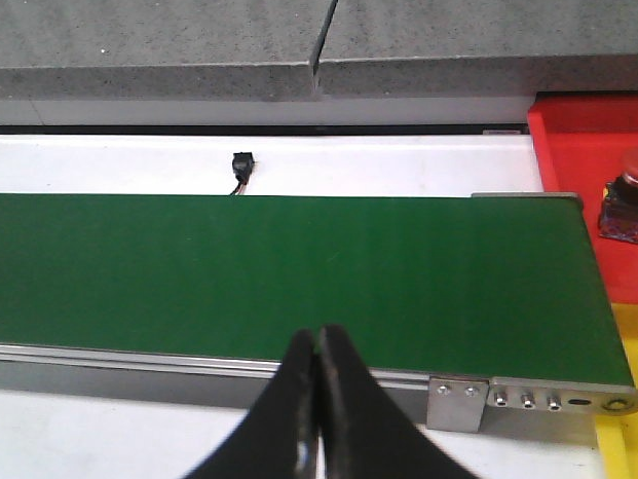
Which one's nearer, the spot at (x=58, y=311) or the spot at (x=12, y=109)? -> The spot at (x=58, y=311).
